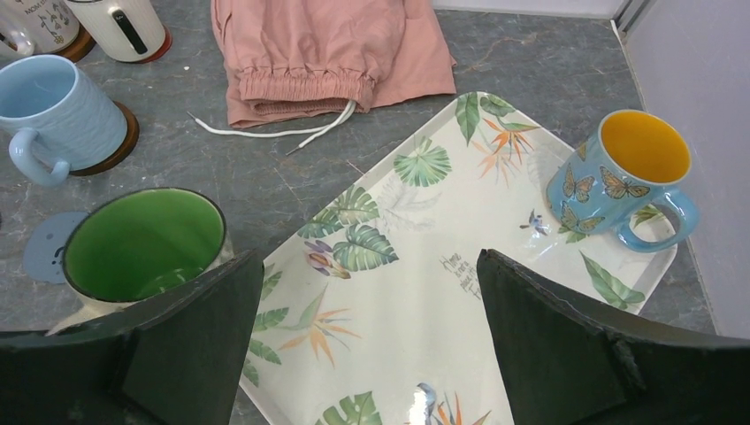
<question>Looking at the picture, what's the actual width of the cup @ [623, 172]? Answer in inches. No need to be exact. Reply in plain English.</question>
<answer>The cup @ [623, 172] has a width of 5 in.</answer>
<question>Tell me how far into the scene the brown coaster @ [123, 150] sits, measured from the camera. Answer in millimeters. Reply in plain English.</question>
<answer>In this image, the depth of the brown coaster @ [123, 150] is roughly 461 mm.</answer>
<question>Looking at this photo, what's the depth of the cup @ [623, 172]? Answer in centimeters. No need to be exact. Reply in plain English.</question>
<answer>The camera is separated from the cup @ [623, 172] by 33 cm.</answer>
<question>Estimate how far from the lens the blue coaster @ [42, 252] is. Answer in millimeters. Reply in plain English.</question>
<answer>The depth of the blue coaster @ [42, 252] is 412 mm.</answer>
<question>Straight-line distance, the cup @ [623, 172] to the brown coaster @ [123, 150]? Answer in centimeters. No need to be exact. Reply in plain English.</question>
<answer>The segment joining the cup @ [623, 172] and the brown coaster @ [123, 150] has a length of 54 cm.</answer>
